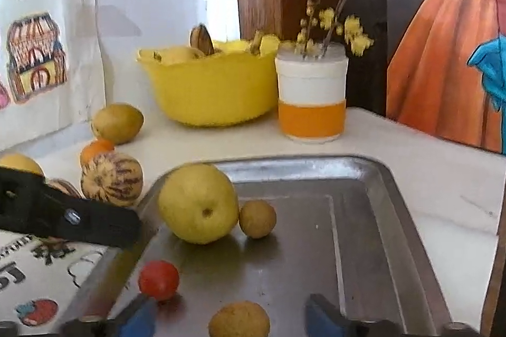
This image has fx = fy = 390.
Input: Can the hand, opened 4.9 inches, get around the large yellow fruit seen at column 198, row 199? Answer yes or no.
Output: Yes.
Input: Work out how far the large yellow fruit seen at column 198, row 199 is from the camera's viewpoint.
Output: 9.6 inches from the camera.
